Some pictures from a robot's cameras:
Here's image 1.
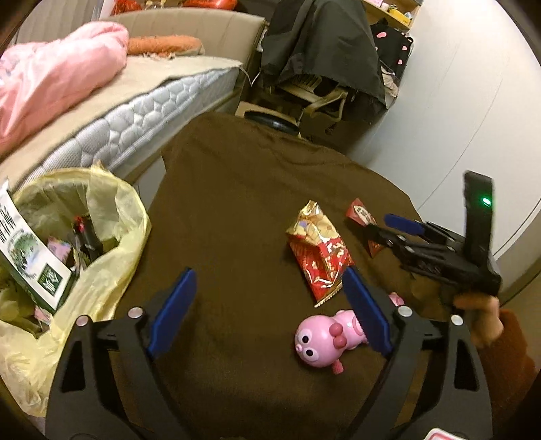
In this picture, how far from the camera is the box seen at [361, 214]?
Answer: It's 9.5 inches away.
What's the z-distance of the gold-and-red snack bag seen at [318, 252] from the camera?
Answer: The depth is 6.5 inches.
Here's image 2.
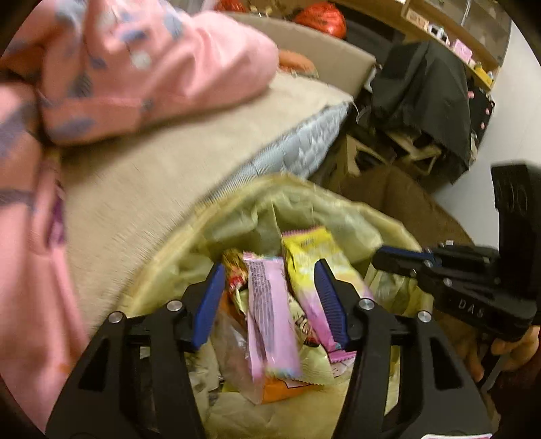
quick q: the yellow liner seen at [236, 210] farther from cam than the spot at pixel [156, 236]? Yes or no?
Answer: Yes.
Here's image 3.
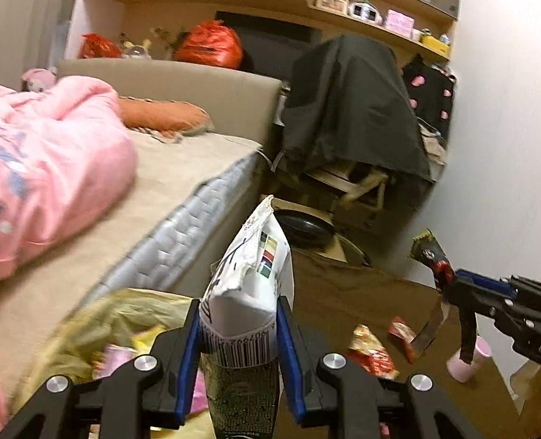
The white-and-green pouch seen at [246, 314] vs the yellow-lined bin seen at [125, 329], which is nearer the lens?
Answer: That would be the white-and-green pouch.
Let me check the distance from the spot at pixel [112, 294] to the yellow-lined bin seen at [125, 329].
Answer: My estimate is 1.9 inches.
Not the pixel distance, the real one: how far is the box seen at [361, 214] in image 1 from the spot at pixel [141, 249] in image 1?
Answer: roughly 9.4 inches
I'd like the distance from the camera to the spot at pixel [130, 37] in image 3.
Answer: Around 69.1 inches.
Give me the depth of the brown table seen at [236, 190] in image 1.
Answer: Its depth is about 8.3 inches.
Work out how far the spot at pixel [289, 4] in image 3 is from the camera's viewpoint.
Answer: It's roughly 57.3 inches from the lens.
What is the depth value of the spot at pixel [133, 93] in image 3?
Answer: 54.1 inches.
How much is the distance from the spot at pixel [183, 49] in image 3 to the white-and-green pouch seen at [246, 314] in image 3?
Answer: Estimated: 66.6 inches.
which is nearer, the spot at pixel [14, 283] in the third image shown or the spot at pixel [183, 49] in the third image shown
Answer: That would be the spot at pixel [14, 283] in the third image shown.
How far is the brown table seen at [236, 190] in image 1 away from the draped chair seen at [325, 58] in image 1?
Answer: Estimated: 34.0 inches.
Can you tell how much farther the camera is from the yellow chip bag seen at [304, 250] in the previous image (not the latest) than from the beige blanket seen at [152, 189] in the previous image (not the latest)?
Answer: 2.1 inches.
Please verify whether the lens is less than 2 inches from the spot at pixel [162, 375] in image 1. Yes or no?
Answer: No.
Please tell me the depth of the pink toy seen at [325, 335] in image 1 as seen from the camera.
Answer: 4.3 inches, roughly.
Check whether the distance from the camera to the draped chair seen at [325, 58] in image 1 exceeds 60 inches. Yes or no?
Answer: No.
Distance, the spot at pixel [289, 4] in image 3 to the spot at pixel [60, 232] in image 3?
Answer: Straight line: 71.2 inches.
